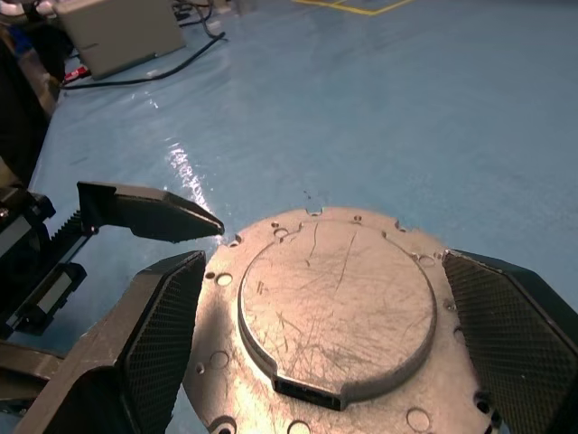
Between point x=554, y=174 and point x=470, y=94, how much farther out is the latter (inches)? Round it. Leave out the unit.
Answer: 3
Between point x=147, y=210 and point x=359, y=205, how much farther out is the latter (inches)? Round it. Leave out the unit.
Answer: 2
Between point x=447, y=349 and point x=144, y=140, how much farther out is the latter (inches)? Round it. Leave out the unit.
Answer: 10
